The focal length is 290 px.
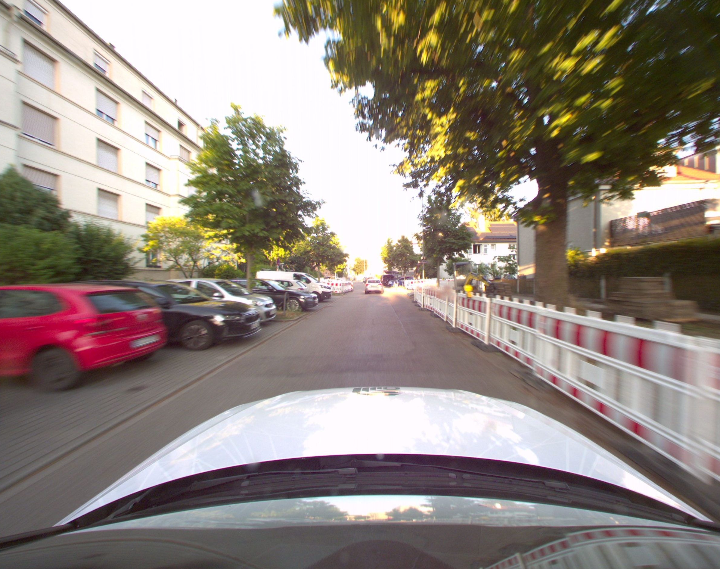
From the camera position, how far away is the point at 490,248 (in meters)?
37.1

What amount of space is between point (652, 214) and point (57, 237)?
76.8 ft

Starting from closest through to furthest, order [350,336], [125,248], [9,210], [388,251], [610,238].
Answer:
[350,336] → [9,210] → [125,248] → [610,238] → [388,251]

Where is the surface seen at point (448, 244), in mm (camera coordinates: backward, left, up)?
(-21212, -6564, 2963)

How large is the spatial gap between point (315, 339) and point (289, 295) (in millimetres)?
5872

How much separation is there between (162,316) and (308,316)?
680 cm

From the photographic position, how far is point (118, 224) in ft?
64.6

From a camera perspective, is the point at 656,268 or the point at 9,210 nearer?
the point at 656,268

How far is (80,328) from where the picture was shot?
4.32 metres

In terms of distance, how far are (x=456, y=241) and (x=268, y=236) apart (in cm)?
1444

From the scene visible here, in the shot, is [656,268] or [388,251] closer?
[656,268]

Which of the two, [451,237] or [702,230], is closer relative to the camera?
[702,230]

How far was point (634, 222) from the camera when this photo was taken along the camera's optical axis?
43.3ft

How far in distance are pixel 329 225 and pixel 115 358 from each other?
2307 centimetres

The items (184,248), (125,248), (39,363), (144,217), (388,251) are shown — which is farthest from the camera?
(388,251)

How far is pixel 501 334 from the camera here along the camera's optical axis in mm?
5665

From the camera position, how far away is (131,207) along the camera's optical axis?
20.8 m

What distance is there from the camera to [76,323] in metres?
4.32

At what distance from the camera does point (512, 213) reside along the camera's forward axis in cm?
869

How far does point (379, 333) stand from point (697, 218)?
1331 cm

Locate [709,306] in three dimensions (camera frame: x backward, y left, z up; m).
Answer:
(-8.01, -10.12, -0.64)

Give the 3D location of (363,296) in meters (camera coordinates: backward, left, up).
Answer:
(-23.48, -0.35, -0.97)

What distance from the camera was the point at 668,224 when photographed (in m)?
11.6
